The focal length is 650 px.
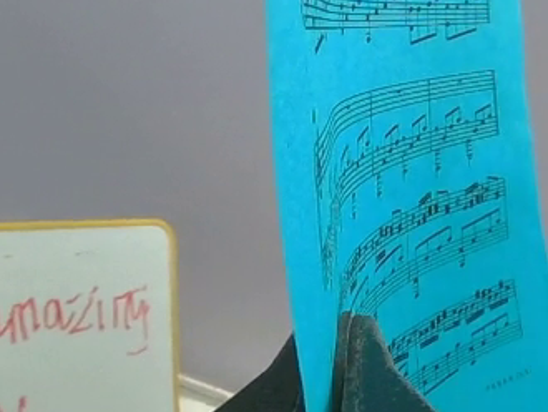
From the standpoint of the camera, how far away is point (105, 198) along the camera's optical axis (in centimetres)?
78.2

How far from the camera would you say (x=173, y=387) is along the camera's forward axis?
0.699 m

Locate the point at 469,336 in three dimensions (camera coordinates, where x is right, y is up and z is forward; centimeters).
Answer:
(7.2, -4.8, 23.2)

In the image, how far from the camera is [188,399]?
0.854 m

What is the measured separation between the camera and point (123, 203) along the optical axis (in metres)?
0.786

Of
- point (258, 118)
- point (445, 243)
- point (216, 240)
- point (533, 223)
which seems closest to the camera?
point (445, 243)

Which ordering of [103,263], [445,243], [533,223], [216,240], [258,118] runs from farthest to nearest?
[216,240] > [258,118] > [103,263] > [533,223] > [445,243]

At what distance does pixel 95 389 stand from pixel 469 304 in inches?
19.06

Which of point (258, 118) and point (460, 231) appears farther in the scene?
point (258, 118)

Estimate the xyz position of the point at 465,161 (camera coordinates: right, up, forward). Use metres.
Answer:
(0.070, 0.016, 0.232)

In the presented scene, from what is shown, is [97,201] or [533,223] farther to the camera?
[97,201]

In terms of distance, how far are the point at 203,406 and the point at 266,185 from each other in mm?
306

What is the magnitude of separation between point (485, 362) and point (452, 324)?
24mm

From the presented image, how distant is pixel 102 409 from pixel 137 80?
13.28 inches

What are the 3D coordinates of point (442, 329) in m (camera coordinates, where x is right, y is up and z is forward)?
(0.060, -0.044, 0.224)

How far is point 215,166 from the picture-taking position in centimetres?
76.7

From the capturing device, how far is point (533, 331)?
248 millimetres

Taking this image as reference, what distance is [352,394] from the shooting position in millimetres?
92

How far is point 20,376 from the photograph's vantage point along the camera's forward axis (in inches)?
22.78

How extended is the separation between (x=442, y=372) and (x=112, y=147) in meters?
0.596

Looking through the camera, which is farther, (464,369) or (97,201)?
(97,201)

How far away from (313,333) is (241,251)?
0.713 m

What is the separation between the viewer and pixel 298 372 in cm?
10.2
